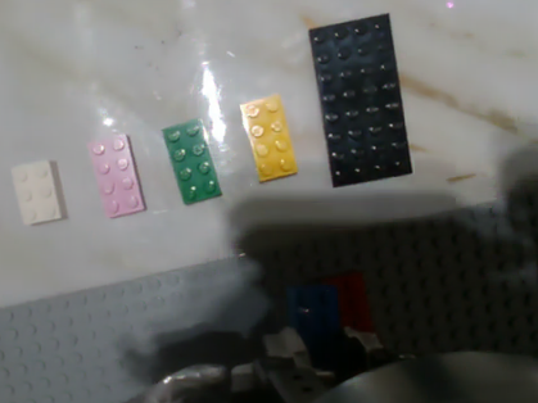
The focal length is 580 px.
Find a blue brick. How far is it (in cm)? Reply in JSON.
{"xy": [315, 307], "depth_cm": 21.0}
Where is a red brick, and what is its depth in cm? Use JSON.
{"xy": [352, 300], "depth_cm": 23.3}
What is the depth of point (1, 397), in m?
0.251
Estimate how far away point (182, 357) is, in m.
0.247
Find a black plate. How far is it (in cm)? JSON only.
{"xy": [361, 100], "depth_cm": 23.4}
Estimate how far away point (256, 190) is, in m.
0.241
